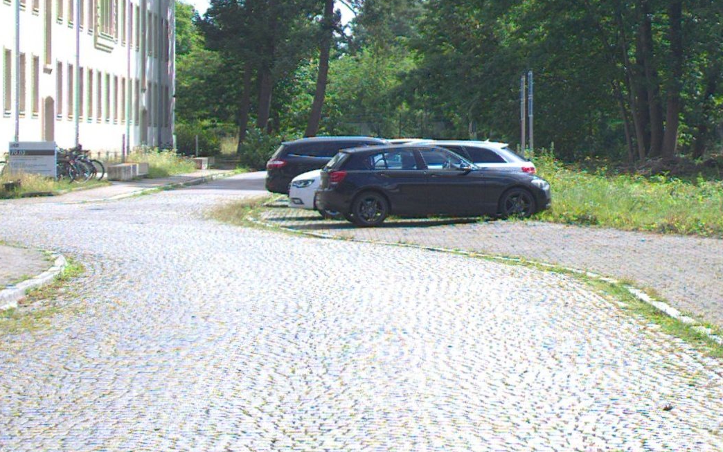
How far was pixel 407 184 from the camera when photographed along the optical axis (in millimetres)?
42549

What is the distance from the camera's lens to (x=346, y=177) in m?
42.6

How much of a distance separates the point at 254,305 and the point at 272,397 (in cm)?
760

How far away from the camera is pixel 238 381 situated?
15050 millimetres

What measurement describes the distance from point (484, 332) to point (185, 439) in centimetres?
701

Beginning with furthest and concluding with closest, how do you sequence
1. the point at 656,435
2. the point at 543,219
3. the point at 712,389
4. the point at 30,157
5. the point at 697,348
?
the point at 30,157 > the point at 543,219 > the point at 697,348 > the point at 712,389 > the point at 656,435

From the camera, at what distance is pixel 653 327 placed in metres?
20.6

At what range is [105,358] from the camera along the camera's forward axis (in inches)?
657

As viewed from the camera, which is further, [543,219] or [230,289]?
[543,219]

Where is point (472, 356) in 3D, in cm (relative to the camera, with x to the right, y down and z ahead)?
(80, 93, 1703)

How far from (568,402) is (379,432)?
83.7 inches

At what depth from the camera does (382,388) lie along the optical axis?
14681 mm

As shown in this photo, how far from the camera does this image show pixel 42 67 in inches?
3091

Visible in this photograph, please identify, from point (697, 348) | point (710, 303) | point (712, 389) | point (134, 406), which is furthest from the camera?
point (710, 303)

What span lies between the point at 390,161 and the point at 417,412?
29.4m

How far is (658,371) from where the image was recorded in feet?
54.1

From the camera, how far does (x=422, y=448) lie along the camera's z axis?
12.0 meters

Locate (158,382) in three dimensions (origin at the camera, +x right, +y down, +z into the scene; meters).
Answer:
(-1.28, 0.98, 15.07)

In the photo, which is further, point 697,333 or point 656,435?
point 697,333

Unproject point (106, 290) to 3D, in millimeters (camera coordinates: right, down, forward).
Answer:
(-2636, 656, 24667)

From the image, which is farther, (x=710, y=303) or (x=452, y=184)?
(x=452, y=184)

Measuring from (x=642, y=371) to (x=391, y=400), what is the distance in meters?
2.99

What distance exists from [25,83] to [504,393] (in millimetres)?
60969
